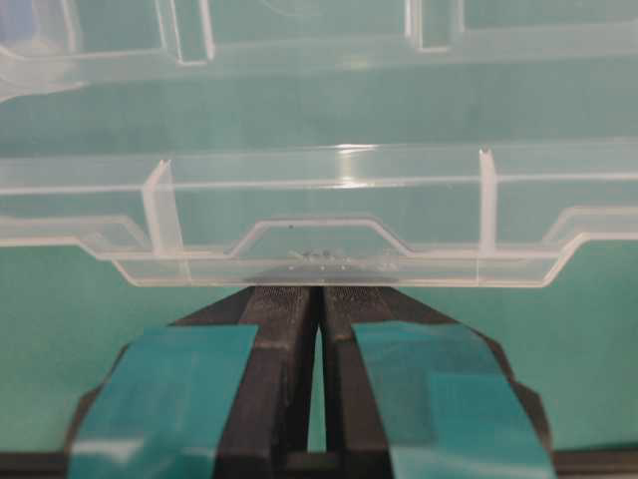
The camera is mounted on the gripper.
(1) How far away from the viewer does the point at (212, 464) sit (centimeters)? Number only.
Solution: 6.4
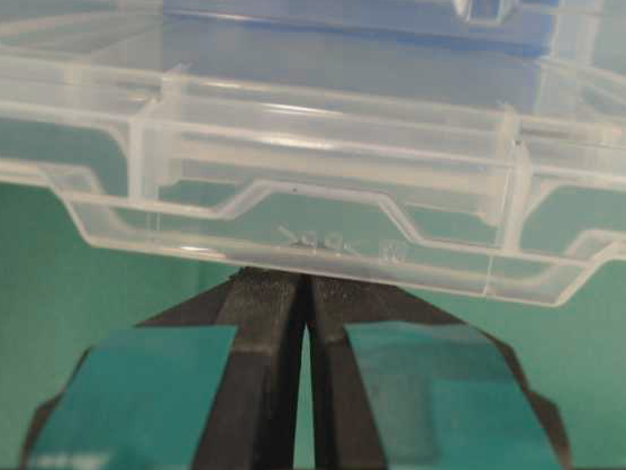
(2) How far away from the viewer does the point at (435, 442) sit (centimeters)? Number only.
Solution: 6.8
